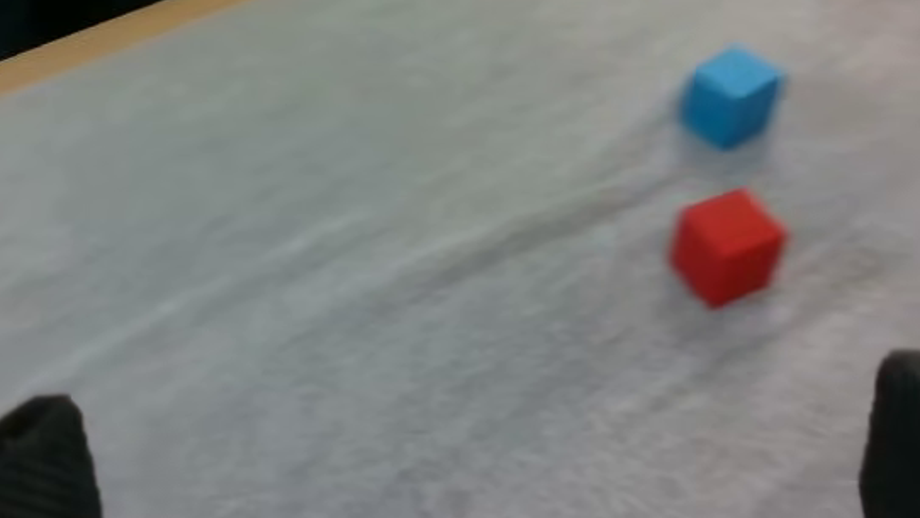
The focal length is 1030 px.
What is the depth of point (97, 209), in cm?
61.2
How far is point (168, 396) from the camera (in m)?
0.51
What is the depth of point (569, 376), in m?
0.51
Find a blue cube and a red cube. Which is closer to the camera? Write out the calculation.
Blue cube: pixel (730, 95), depth ≈ 60.2 cm
Red cube: pixel (727, 245), depth ≈ 51.8 cm
Compare the depths: 51.8 < 60.2
Closer to the camera: red cube
